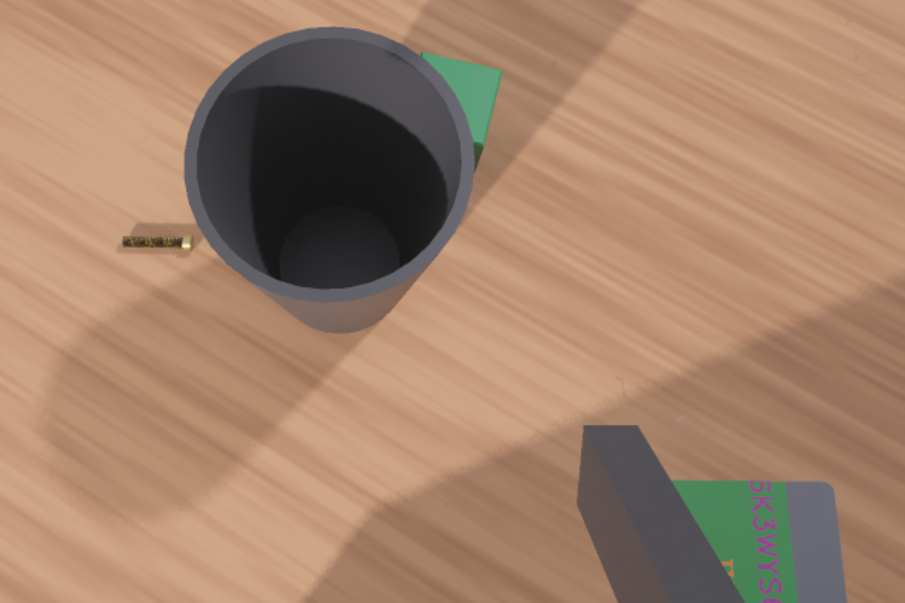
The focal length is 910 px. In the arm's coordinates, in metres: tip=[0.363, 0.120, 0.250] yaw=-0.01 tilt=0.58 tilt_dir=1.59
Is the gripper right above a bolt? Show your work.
Bolt: pixel (159, 242)
Spot straight below the gripper: (324, 474)
Gap right in the picture: about -0.056 m
Gap up in the picture: about 0.078 m
Picture right, in the arm's axes = (cos(yaw), sin(yaw)) = (cos(-0.01), sin(-0.01)) = (1.000, -0.010)
Picture up, in the arm's axes = (-sin(yaw), cos(yaw)) = (0.010, 1.000)
Move = gap right * picture right + gap up * picture up = -0.056 * (1.000, -0.010) + 0.078 * (0.010, 1.000) = (-0.055, 0.079) m
New position = tip + move = (0.363, 0.120) + (-0.055, 0.079) = (0.308, 0.199) m
Distance to move = sqrt((-0.055)^2 + 0.079^2) = 0.096 m
Lined up (within 0.02 m)? 0.096 >= 0.02, so no
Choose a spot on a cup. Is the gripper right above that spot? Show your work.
Cup: pixel (330, 172)
Spot straight below the gripper: (324, 474)
Gap right in the picture: about 0.004 m
Gap up in the picture: about 0.093 m
Picture right, in the arm's axes = (cos(yaw), sin(yaw)) = (cos(-0.01), sin(-0.01)) = (1.000, -0.010)
Picture up, in the arm's axes = (-sin(yaw), cos(yaw)) = (0.010, 1.000)
Move = gap right * picture right + gap up * picture up = 0.004 * (1.000, -0.010) + 0.093 * (0.010, 1.000) = (0.005, 0.093) m
New position = tip + move = (0.363, 0.120) + (0.005, 0.093) = (0.368, 0.213) m
Distance to move = sqrt(0.005^2 + 0.093^2) = 0.093 m
Lined up (within 0.02 m)? 0.093 >= 0.02, so no
